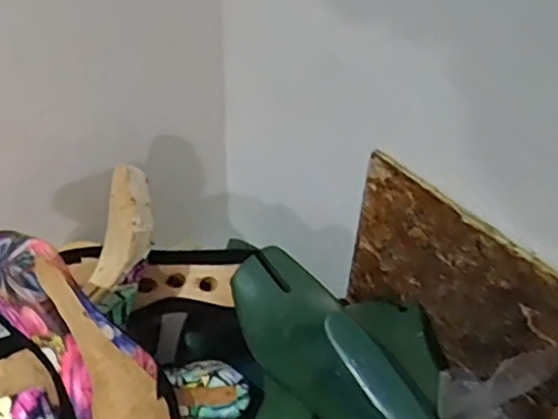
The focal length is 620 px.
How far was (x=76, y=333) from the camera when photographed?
0.43m

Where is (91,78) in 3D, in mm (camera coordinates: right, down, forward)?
(-195, -136, 633)

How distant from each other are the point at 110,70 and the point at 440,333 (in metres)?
0.42

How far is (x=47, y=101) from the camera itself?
23.87 inches

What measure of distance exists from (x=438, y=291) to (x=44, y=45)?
43.7 centimetres

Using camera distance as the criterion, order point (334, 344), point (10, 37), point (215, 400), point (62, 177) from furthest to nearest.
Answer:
point (62, 177)
point (10, 37)
point (215, 400)
point (334, 344)

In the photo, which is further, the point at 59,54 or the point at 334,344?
the point at 59,54

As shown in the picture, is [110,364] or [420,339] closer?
[110,364]

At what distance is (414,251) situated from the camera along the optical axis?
0.54m

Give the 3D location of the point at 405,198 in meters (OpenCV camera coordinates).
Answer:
(0.105, -0.009, 0.524)

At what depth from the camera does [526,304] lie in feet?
1.52

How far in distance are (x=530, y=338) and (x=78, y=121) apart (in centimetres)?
46.7

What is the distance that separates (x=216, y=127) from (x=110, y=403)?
0.39m

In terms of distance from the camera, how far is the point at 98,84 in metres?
0.64

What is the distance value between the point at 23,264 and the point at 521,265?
0.35 m

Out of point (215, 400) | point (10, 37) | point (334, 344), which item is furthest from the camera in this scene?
point (10, 37)

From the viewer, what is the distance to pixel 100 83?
2.107ft

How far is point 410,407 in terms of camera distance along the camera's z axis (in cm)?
39.8

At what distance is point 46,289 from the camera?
42.1cm

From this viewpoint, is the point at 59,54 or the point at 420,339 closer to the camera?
the point at 420,339

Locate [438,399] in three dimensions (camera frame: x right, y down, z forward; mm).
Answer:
(117, 140, 462)

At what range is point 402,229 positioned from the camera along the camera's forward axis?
0.54 metres

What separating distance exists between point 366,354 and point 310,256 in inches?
11.71
